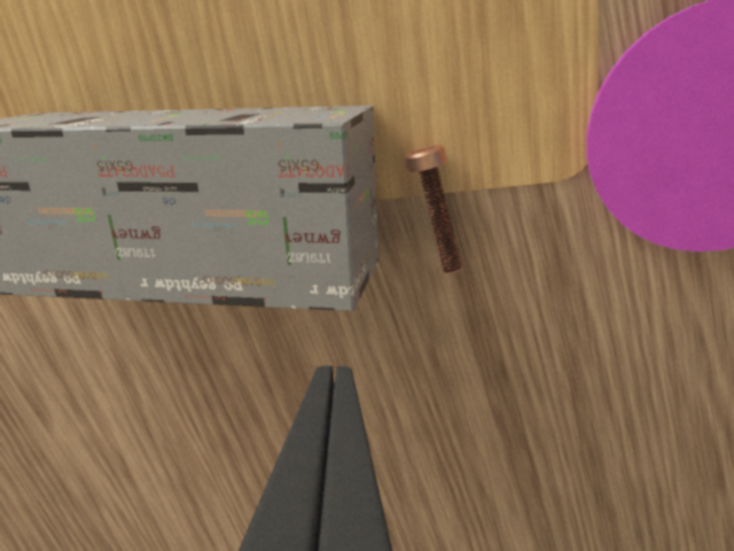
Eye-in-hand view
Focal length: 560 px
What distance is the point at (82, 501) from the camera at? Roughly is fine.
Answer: The camera is 13 in from the point at (82, 501).
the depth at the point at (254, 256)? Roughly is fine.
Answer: About 7 in.
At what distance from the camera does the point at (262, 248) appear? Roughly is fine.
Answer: Estimated at 7 in.
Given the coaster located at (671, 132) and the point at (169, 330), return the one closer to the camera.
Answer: The coaster located at (671, 132), it seems.
